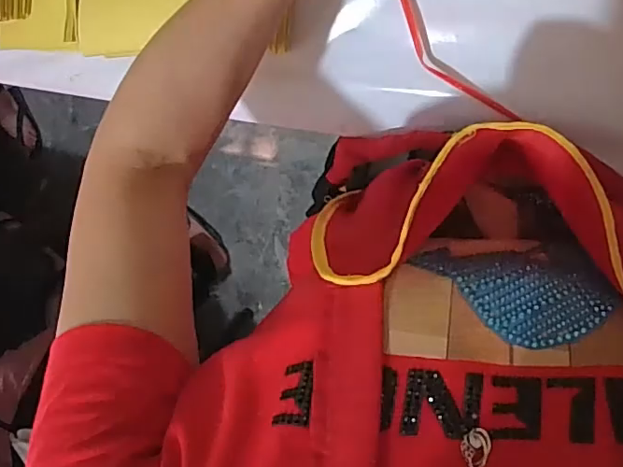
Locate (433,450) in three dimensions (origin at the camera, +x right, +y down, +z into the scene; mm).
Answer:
(39, 75, 185)

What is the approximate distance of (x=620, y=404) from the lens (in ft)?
0.601

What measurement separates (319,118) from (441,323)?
0.288 metres

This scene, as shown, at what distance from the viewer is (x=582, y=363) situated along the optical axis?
0.645 ft

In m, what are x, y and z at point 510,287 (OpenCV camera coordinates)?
(0.079, 0.023, 0.221)

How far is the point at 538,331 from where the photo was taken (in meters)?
0.208

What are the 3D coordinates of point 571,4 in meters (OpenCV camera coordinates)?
(0.196, -0.173, 0.379)

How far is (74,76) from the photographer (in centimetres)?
53.5

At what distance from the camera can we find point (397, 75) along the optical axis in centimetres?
42.3

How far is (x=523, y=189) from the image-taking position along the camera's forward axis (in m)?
0.314

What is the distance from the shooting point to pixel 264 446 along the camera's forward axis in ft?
0.642

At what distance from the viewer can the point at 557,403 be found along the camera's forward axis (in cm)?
18.9

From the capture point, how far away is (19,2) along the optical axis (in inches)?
17.31
